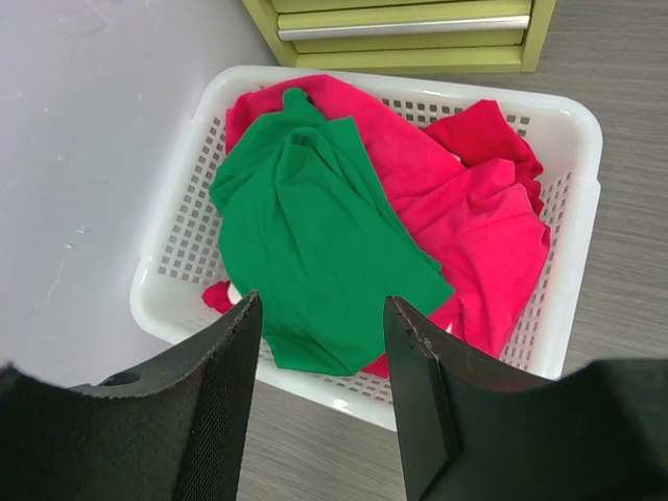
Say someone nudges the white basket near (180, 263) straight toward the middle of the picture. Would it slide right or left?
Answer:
right
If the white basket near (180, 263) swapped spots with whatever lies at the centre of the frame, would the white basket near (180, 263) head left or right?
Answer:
right
